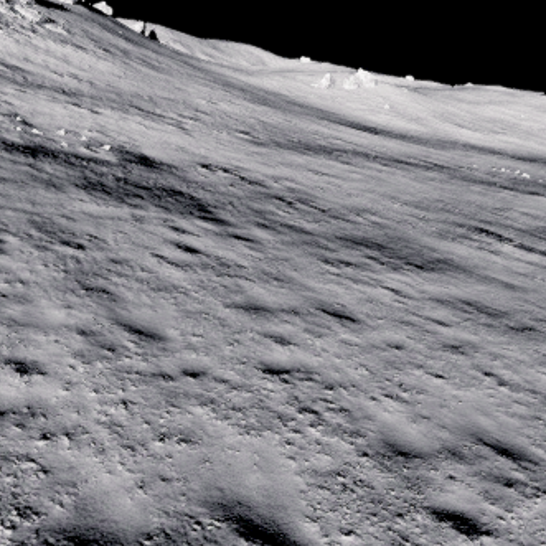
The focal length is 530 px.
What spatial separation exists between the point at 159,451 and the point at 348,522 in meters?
2.29

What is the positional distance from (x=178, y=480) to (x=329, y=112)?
65.9m

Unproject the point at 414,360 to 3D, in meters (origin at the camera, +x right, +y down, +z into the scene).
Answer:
(2.56, 1.58, 9.65)

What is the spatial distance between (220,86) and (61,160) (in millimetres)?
38376

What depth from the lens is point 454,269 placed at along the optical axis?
50.1 feet

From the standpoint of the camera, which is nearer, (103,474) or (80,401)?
(103,474)

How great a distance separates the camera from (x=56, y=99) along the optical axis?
1118 inches

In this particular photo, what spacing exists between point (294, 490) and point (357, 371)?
3.12m

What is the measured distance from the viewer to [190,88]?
45529 mm

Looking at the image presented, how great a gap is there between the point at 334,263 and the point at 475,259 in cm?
563

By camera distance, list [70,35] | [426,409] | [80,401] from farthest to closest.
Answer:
1. [70,35]
2. [426,409]
3. [80,401]

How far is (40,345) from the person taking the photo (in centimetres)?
760

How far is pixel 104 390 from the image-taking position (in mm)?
6990

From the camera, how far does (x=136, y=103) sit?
109 feet

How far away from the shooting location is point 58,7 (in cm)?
6208

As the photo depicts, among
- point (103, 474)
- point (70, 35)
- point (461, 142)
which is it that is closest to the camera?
point (103, 474)

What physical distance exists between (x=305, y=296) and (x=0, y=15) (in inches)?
1881

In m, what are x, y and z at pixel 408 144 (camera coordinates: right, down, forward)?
(12.07, -11.56, 47.61)

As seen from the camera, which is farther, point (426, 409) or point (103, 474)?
point (426, 409)

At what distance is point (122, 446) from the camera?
20.1ft

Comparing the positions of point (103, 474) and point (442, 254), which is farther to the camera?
point (442, 254)

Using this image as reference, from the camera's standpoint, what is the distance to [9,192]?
44.3 feet

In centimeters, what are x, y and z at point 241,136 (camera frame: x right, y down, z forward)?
(-184, -795, 3051)
